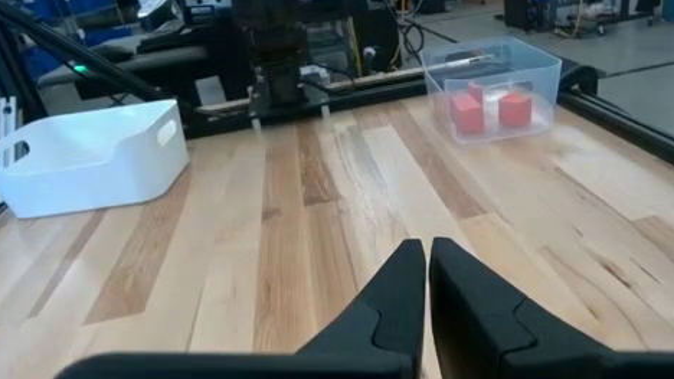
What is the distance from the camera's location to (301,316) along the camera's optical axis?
13.24 inches

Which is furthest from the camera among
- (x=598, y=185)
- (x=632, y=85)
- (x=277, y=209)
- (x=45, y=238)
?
(x=632, y=85)

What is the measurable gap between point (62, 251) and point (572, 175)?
0.511 metres

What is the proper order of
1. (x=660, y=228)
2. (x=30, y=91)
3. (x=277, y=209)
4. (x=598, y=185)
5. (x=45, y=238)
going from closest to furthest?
(x=660, y=228), (x=598, y=185), (x=277, y=209), (x=45, y=238), (x=30, y=91)

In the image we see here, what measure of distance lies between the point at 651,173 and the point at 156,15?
71.27 inches

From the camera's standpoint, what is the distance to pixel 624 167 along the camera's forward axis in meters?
0.434

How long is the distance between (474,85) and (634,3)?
5475 millimetres

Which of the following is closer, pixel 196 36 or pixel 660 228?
pixel 660 228

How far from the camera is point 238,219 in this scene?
18.89 inches

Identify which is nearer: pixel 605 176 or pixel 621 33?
pixel 605 176

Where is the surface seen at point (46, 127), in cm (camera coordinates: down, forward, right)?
(-8.1, 63.8, -37.4)

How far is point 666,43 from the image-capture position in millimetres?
3897

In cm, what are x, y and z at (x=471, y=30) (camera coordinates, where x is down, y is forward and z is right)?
(-174.0, 493.9, 148.4)

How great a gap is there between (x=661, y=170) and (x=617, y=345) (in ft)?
0.791

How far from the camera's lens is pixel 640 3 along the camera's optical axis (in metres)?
4.573

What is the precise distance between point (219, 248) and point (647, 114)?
3.081 m

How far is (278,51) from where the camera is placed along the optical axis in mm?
696

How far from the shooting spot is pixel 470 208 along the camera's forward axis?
420mm

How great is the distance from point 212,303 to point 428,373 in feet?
0.590

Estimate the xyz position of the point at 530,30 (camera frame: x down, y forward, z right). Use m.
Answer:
(-1.783, 4.986, 2.181)

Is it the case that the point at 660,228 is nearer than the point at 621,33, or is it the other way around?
the point at 660,228

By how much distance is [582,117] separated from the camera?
556mm

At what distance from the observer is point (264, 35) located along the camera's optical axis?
26.57 inches
